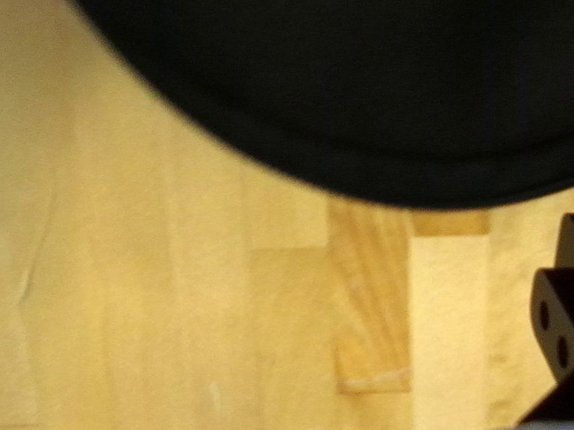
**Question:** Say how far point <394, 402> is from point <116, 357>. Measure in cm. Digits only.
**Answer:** 10.8

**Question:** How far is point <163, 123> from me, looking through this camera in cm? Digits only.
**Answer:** 25.1

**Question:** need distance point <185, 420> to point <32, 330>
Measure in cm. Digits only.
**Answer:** 6.8

